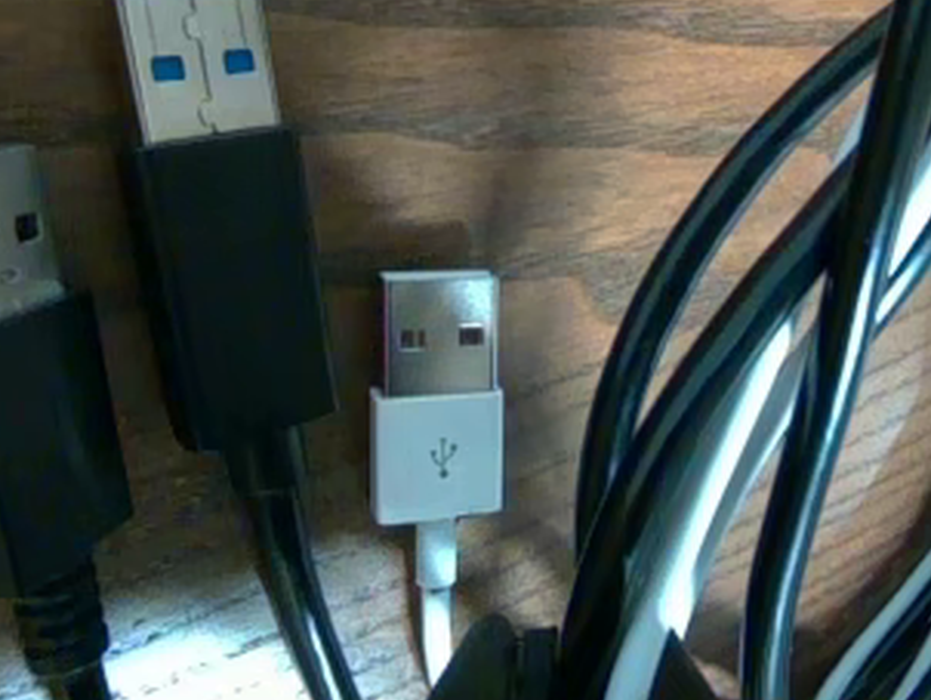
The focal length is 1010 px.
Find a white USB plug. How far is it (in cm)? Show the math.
Position in the image: (439, 402)
Edge pixels: (371, 477), (500, 477)
Apparent span = 500 − 371 = 129 px
Real span ≈ 1.4 cm
Distance = focal length × real span / apparent span = 1010 × 1.4 / 129 = 11.0 cm
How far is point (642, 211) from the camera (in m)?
0.123
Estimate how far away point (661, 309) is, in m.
0.095
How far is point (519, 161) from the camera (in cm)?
11.2
